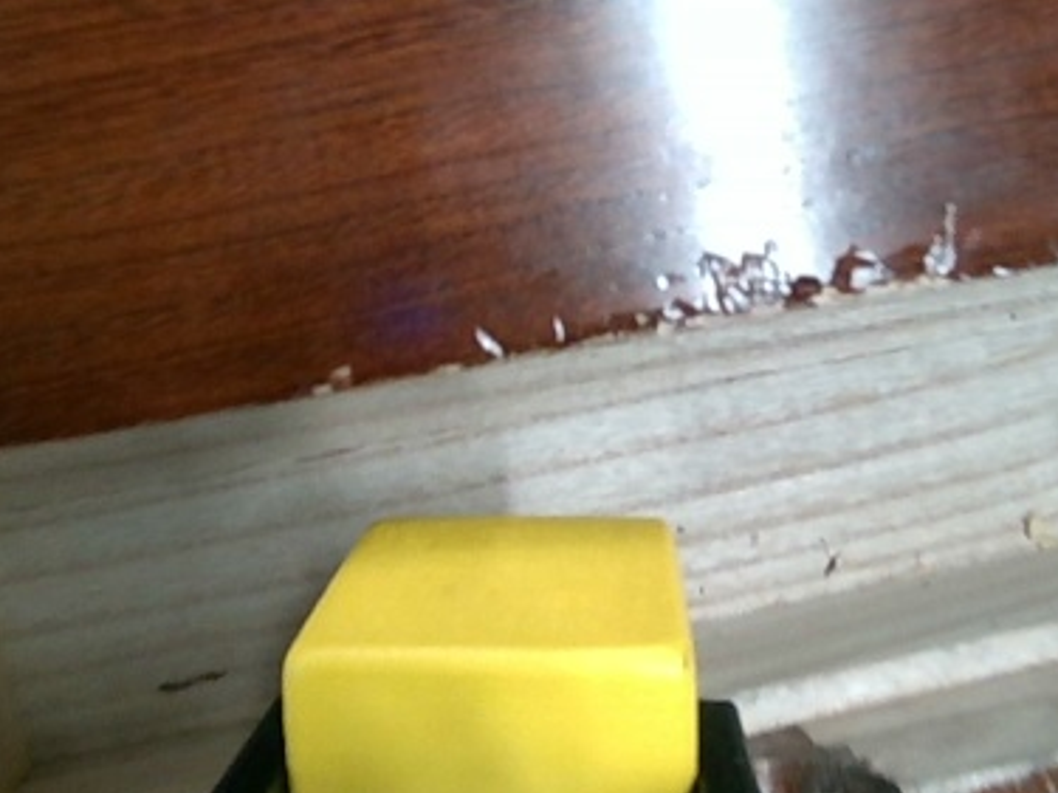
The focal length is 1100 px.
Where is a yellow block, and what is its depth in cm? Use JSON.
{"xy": [492, 670], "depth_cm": 12.8}
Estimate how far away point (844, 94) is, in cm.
15.4
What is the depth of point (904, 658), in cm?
21.9
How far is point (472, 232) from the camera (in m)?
0.149
